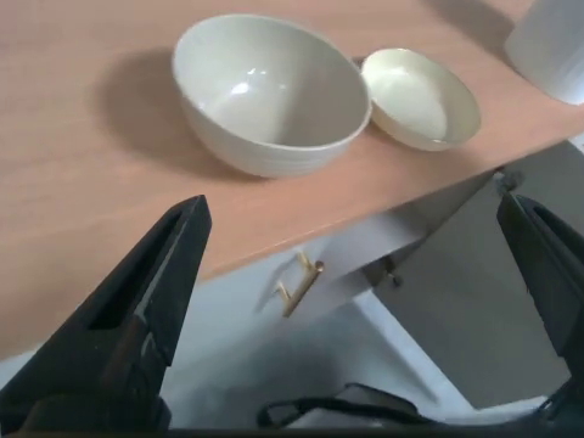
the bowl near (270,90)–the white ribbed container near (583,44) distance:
41.8 cm
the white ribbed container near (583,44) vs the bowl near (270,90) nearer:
the bowl
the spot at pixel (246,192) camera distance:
30.8 cm
